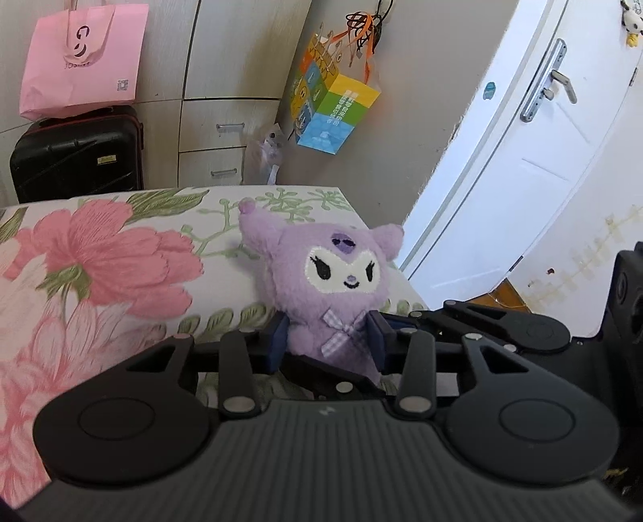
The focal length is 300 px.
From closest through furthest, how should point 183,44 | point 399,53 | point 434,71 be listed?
point 434,71 → point 399,53 → point 183,44

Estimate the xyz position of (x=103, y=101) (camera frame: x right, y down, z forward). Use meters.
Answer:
(-0.495, -0.330, 0.473)

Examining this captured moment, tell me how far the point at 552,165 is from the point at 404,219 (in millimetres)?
573

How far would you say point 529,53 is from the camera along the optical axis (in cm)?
36.7

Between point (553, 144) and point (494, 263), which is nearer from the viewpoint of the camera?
point (553, 144)

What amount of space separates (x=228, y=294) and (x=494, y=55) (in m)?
0.521

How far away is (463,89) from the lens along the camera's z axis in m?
0.429

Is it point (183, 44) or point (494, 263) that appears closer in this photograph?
point (183, 44)

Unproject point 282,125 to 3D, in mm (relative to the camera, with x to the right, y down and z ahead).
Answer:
(-147, -429, 975)

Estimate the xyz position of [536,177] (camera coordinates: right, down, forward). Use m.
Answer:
(0.621, -0.209, 0.701)

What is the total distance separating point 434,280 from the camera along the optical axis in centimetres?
88.9

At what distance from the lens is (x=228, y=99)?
83.7 centimetres

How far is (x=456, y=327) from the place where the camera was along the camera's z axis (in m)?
0.150

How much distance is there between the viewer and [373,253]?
0.554ft

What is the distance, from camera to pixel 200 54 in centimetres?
66.9

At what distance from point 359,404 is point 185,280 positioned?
159 millimetres

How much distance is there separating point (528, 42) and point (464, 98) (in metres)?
0.190

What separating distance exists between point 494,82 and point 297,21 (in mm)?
664

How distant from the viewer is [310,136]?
635 millimetres

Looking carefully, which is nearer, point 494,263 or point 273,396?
point 273,396

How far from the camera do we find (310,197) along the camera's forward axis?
0.994ft

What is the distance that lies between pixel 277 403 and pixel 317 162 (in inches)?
32.52

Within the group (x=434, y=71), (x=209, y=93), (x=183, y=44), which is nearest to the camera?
(x=434, y=71)
